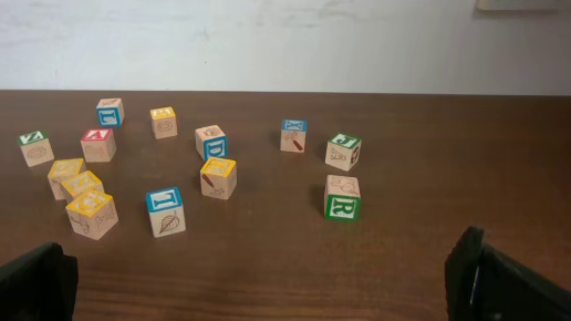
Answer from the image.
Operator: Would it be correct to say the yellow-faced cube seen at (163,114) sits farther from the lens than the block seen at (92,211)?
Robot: Yes
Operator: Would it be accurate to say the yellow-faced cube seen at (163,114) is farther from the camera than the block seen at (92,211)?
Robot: Yes
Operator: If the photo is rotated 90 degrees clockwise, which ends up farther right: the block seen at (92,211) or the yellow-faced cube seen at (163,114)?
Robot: The yellow-faced cube
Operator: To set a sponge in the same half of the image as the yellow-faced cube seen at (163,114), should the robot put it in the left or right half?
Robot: Left
